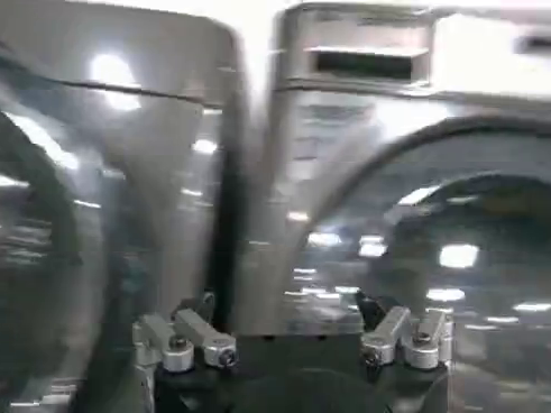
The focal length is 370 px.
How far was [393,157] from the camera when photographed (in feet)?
1.606

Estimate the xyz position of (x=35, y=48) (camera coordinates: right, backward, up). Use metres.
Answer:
(-0.369, -0.565, 0.241)

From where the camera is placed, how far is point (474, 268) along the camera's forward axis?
48.6 centimetres

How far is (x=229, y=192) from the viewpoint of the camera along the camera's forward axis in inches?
21.65

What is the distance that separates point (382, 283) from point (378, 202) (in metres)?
0.106

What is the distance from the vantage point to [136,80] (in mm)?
554

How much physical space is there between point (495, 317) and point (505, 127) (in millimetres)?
243

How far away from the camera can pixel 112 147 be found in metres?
0.533

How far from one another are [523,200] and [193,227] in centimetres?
44.1

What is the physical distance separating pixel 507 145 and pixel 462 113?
7.0cm

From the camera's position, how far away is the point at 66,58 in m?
0.561

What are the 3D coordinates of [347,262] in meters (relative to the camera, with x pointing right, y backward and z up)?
(0.094, -0.489, -0.073)

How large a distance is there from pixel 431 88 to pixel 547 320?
0.331m

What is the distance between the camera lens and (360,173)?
49.1cm

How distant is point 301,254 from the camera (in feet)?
1.598

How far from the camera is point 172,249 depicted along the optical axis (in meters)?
0.520

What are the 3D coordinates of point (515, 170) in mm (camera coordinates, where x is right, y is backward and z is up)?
(309, -478, 47)

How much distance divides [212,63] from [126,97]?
0.452ft
